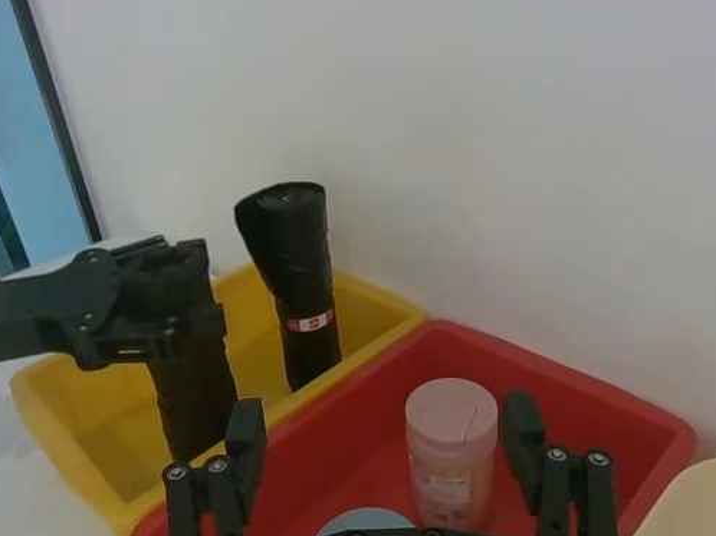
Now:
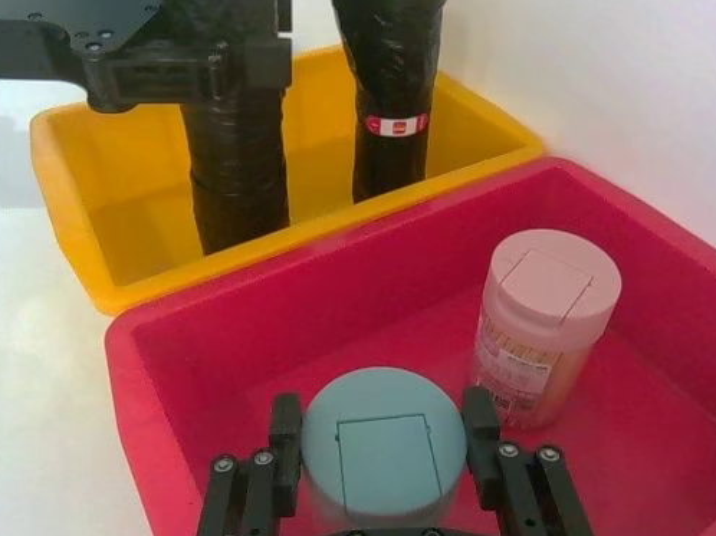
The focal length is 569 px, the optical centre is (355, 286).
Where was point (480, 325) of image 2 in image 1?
[411, 462]
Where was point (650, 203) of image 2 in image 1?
[507, 340]
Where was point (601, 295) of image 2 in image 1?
[486, 417]
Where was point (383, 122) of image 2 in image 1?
[301, 322]
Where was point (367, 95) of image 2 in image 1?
[285, 306]
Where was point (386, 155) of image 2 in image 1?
[308, 345]
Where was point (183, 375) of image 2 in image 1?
out of view
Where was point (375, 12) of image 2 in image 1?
[281, 251]
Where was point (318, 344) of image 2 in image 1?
[290, 511]
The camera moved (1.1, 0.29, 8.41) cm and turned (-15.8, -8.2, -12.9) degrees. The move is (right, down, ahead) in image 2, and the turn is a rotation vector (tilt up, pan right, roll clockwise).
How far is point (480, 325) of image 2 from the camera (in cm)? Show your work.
In image 1: (411, 462)
Lens distortion: small
Without the rotation = (411, 462) rotated by (15.8, 8.2, 12.9) degrees = (467, 319)
Shift in x = 467 - 480 = -13 px
Pixels from centre = 467 - 355 = 112 px
Depth = (focal length * move right - pixels from centre * move ahead) / shift = (569 * 1.1 - 112 * 8.41) / (-13) = (625.9 - 941.92) / (-13) = -316.02 / (-13) = 24.3 cm
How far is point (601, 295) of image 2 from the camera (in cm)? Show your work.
In image 1: (486, 417)
Lens distortion: small
Without the rotation = (486, 417) rotated by (15.8, 8.2, 12.9) degrees = (553, 296)
Shift in x = 553 - 601 = -48 px
Pixels from centre = 553 - 355 = 198 px
Depth = (focal length * move right - pixels from centre * move ahead) / shift = (569 * 1.1 - 198 * 8.41) / (-48) = (625.9 - 1665.18) / (-48) = -1039.28 / (-48) = 21.7 cm
